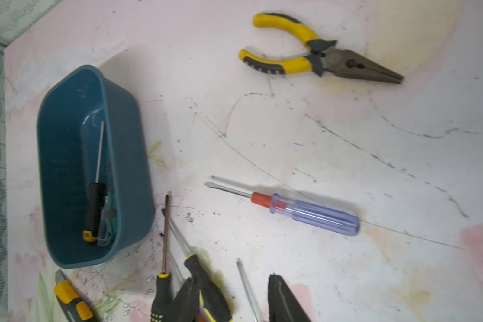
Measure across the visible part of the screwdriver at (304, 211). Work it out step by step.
Actual size ≈ 17.1 cm
Endpoints: (205, 183), (359, 227)
Size in pixels = √((359 - 205)² + (227 - 183)²) = 160 px
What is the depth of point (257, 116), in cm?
23.9
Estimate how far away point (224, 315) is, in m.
0.225
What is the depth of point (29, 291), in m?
0.434
